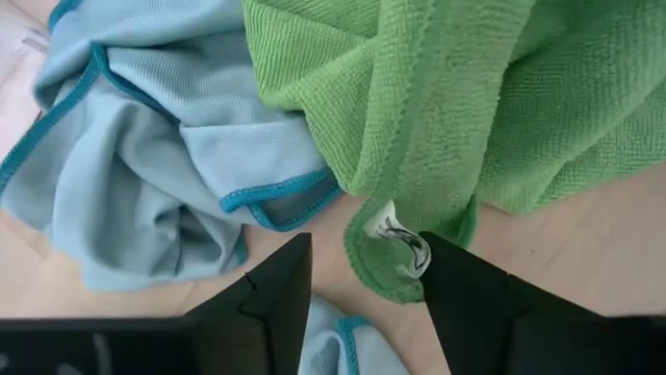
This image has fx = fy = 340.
What is the depth value of pixel 648,282? Reply in plain English.
Answer: Estimated at 0.151 m.
what is distance between pixel 265,118 and pixel 582,125
Reply in plain English.
Answer: 0.125 m
Pixel 265,118 is less than 0.1 m from camera, true?
Answer: no
What depth would a depth sensor at the camera report for pixel 41,241? Reply in plain English.
Answer: Close to 0.203 m.
Work out how far pixel 582,125 is from the camera's viewpoint. Reply in plain English.
Answer: It's 0.122 m away.
